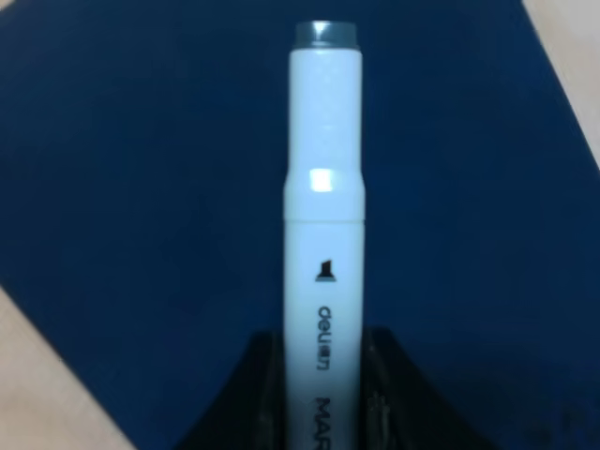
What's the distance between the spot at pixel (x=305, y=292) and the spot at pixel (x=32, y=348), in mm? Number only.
105
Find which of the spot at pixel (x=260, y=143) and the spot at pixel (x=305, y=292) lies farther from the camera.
spot at pixel (x=260, y=143)
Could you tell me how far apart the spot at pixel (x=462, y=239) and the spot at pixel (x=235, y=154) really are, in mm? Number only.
68
